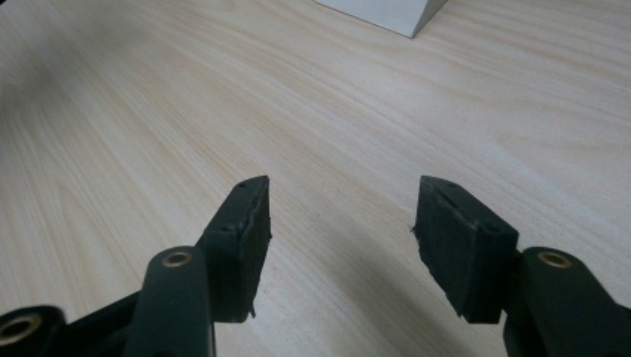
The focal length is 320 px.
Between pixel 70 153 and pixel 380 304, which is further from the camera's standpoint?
pixel 70 153

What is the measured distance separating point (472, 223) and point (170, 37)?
256 millimetres

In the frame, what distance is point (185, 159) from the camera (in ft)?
0.621

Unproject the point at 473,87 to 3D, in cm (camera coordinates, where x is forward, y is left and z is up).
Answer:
(15.8, -7.8, 4.5)

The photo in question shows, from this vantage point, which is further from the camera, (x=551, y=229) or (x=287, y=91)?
(x=287, y=91)

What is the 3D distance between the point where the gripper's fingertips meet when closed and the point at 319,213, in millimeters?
42

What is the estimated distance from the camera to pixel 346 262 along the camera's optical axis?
0.458ft

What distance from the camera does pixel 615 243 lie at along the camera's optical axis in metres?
0.116

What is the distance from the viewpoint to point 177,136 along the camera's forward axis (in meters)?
0.199

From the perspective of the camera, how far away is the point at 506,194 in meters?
0.133

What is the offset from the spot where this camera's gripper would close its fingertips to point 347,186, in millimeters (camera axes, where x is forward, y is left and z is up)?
(42, -7, 3)

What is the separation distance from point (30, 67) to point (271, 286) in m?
0.309

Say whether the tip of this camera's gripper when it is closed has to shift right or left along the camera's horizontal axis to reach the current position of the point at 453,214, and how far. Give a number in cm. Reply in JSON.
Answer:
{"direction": "right", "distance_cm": 2.4}

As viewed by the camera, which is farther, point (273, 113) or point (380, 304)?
point (273, 113)

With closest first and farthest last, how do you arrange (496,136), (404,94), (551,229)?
(551,229) < (496,136) < (404,94)

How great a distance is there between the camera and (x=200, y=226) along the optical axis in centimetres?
16.7

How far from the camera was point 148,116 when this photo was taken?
0.214m

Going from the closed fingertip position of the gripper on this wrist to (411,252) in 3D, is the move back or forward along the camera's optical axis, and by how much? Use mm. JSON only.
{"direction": "forward", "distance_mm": 22}

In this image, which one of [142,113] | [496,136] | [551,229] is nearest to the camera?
[551,229]

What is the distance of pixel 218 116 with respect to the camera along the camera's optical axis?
197mm

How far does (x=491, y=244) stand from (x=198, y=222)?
141 millimetres

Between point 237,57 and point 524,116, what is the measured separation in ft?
0.560

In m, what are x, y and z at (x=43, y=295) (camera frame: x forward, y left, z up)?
(0.176, 0.148, -0.064)

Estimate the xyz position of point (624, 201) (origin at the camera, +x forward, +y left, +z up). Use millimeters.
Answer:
(121, -116, -9)

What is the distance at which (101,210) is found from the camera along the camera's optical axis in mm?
191

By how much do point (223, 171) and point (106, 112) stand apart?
119 millimetres
